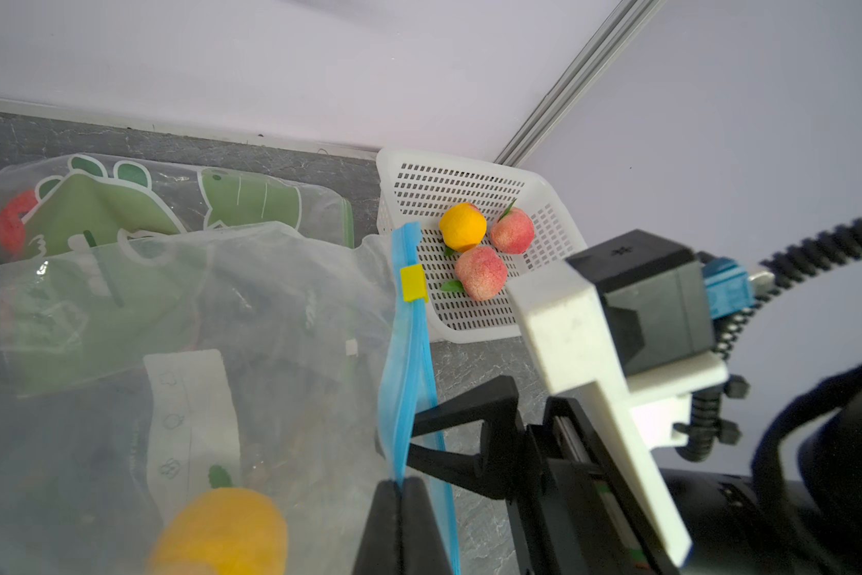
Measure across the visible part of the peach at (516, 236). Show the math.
Physical size ~ 6.7 cm
Endpoints: (499, 219), (528, 248)
Size in the image = sqrt((528 - 499)**2 + (248 - 219)**2) = 41 px
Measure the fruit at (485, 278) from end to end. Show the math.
Physical size ~ 7.2 cm
Endpoints: (469, 249), (495, 295)
Size in the image = sqrt((495 - 469)**2 + (295 - 249)**2) = 53 px
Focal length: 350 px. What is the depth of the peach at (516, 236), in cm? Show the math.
Distance = focal length * physical size / size in the image = 350 * 6.7 / 41 = 57.2 cm
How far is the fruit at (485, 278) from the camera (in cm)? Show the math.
Distance = focal length * physical size / size in the image = 350 * 7.2 / 53 = 47.5 cm
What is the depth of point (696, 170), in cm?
50.0
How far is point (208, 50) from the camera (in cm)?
42.7
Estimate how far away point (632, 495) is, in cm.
11.1
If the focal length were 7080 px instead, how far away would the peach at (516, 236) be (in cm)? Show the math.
Distance = focal length * physical size / size in the image = 7080 * 6.7 / 41 = 1157.0 cm
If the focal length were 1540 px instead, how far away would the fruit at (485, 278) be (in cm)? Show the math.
Distance = focal length * physical size / size in the image = 1540 * 7.2 / 53 = 209.2 cm
